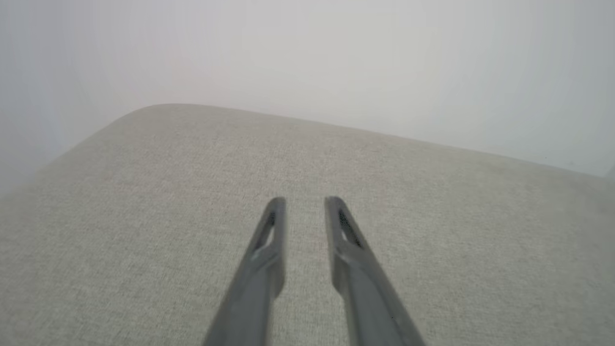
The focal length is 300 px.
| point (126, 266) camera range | 22.9cm |
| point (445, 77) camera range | 61.5cm |
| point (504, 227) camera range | 31.2cm |
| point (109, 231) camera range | 25.4cm |
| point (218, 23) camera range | 58.6cm |
